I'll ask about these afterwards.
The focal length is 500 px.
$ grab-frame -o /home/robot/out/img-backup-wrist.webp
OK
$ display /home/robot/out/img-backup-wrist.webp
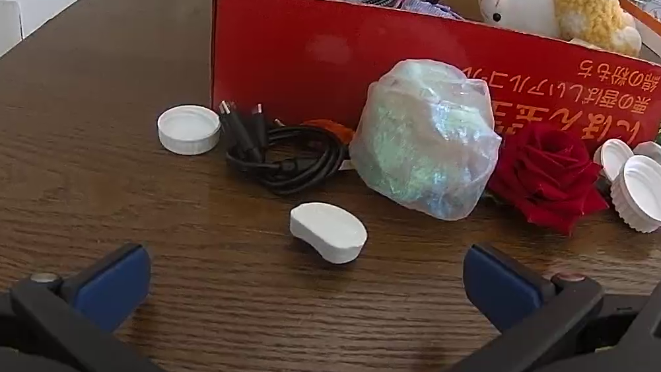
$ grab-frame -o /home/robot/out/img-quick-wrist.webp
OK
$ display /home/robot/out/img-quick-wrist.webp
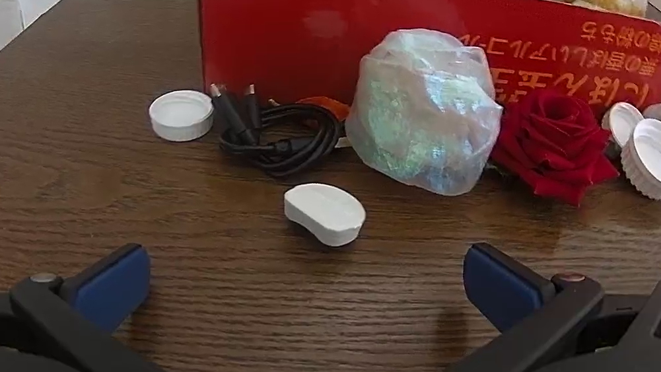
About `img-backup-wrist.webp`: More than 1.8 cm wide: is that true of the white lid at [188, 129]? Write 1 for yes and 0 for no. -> 1
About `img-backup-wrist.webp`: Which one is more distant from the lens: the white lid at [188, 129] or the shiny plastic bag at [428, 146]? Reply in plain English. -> I'd go with the white lid.
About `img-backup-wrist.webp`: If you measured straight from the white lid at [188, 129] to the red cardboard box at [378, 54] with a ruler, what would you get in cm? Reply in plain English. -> It's about 9.4 cm.
